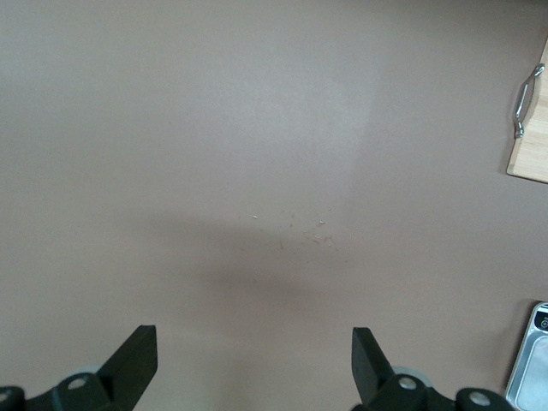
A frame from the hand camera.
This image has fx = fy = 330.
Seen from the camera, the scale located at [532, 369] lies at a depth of 57 centimetres.
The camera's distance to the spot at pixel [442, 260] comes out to 58 centimetres.
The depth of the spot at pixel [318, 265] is 58 centimetres.
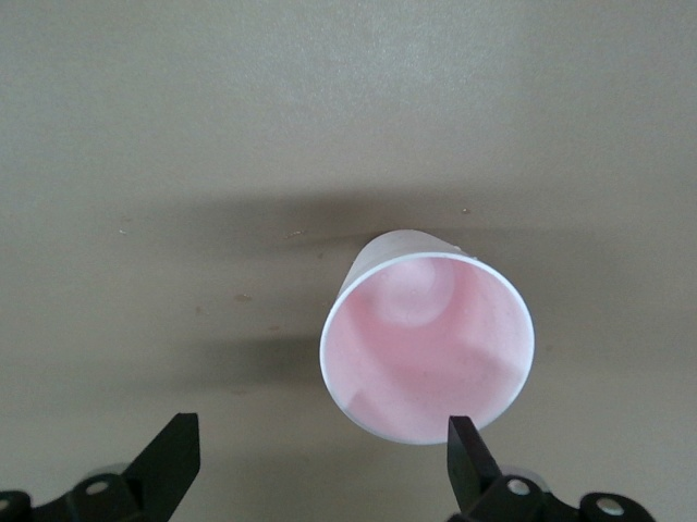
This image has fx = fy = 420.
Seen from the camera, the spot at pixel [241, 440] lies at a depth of 26 centimetres.
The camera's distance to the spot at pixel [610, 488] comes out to 28 centimetres.
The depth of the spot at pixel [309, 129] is 21 centimetres.
